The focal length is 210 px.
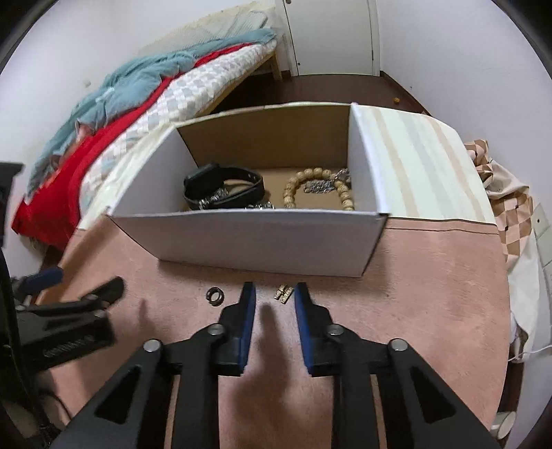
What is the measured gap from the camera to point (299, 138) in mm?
180

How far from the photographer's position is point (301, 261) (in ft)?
0.424

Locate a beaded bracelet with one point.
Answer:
(345,193)

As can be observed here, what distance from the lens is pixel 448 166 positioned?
17.5 centimetres

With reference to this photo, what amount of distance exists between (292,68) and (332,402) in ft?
7.849

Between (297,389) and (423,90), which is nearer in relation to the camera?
(297,389)

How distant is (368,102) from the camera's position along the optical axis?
1.181m

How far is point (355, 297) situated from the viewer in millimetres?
131

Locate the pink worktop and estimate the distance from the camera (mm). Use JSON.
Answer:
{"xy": [431, 276], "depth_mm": 124}

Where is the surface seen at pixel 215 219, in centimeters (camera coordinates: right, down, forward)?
(-2.9, -0.8, 10.2)

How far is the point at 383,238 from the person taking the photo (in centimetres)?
15.0

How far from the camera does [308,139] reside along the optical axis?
7.03 inches

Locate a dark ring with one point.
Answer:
[215,296]

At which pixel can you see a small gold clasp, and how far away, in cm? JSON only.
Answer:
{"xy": [285, 295], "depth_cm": 14.2}

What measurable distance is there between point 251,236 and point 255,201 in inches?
3.24

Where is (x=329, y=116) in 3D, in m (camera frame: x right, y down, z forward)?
(0.047, -0.099, 0.156)

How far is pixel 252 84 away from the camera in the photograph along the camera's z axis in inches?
69.19

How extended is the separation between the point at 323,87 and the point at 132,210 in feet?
5.990

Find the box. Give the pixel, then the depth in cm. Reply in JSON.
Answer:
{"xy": [255, 238], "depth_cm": 11.3}

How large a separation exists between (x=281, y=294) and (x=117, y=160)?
427 millimetres

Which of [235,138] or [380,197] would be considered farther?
[235,138]

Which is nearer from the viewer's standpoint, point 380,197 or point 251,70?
point 380,197
